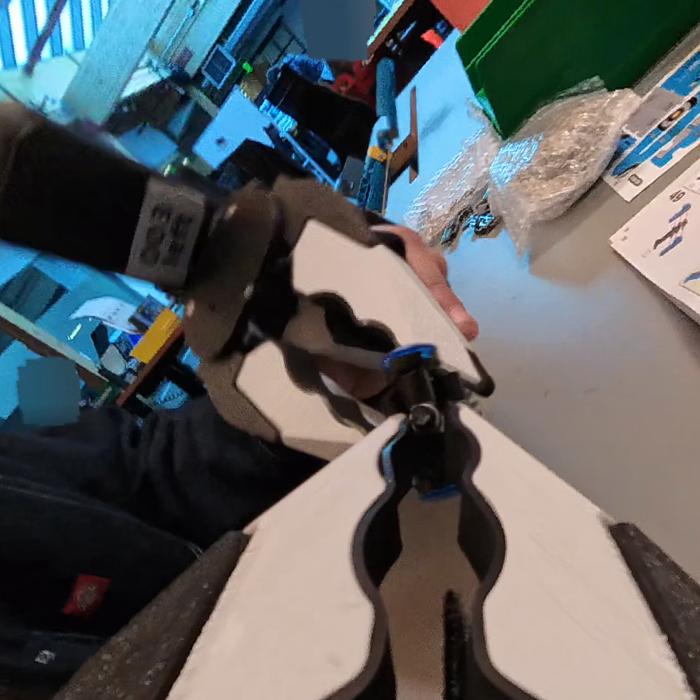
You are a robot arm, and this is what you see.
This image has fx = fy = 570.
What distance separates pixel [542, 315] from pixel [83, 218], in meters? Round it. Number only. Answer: 0.26
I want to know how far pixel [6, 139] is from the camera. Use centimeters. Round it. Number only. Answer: 21
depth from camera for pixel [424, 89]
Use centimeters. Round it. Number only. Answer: 150
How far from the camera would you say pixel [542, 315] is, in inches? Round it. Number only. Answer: 15
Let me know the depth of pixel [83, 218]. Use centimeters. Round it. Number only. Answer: 24
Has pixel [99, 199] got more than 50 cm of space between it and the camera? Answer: no
